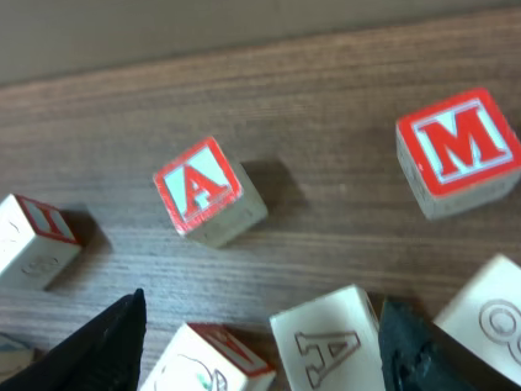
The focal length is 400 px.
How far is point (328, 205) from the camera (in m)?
0.164
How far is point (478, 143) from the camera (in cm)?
12.3
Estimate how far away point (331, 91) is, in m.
0.182
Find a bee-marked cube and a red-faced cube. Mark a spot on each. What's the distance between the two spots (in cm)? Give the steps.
Bee-marked cube: pixel (24, 243), depth ≈ 17.1 cm
Red-faced cube: pixel (214, 206), depth ≈ 14.6 cm
Offset across the image ≈ 8.8 cm
Depth offset = 17.1 - 14.6 = 2.5 cm
Distance = √(offset across the image² + depth offset²) = √(8.8² + 2.5²) = 9.1 cm
